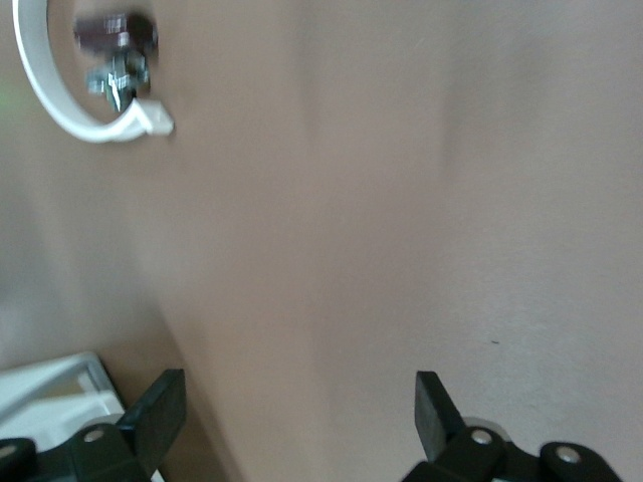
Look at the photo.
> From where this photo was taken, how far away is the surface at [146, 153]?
13.8 inches.
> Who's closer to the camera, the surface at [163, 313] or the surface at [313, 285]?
The surface at [313, 285].
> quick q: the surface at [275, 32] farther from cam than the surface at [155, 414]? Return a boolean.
True
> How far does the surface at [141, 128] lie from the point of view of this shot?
12.9 inches.
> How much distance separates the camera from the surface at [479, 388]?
11.4 inches.
